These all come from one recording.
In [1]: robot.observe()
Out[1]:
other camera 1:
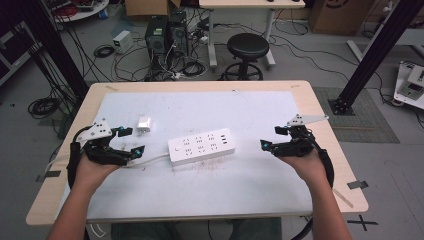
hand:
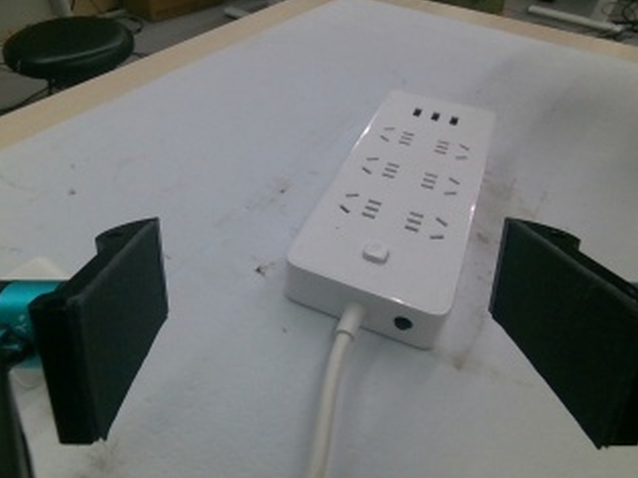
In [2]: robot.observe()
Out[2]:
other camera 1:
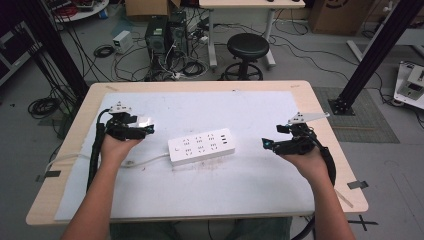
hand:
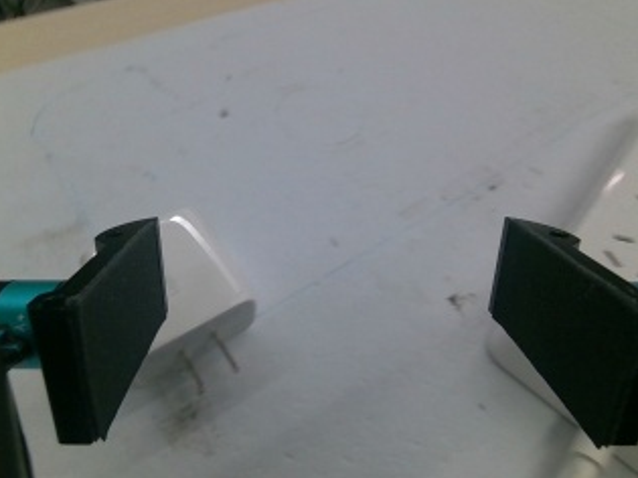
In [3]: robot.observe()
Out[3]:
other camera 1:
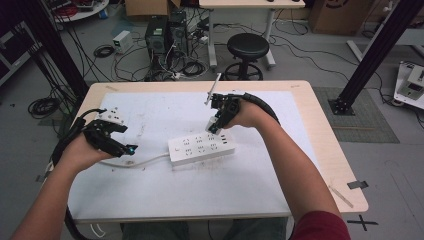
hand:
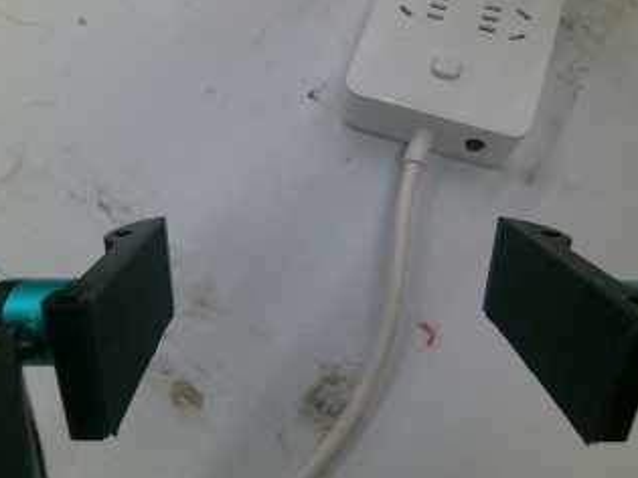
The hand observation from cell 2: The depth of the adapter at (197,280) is 16 cm.
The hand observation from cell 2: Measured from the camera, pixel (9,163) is 20 cm away.
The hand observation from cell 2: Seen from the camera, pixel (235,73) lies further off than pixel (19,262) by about 9 cm.
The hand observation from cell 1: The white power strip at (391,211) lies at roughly 26 cm from the camera.
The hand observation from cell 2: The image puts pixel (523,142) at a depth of 26 cm.
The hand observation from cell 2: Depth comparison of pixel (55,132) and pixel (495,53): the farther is pixel (495,53).
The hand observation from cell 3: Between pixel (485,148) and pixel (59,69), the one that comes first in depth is pixel (485,148).
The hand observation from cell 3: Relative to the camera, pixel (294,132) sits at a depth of 23 cm.
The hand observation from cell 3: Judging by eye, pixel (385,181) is 22 cm from the camera.
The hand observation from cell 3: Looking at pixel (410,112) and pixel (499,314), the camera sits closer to pixel (499,314).
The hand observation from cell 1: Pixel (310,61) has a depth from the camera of 47 cm.
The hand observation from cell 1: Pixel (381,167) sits 29 cm from the camera.
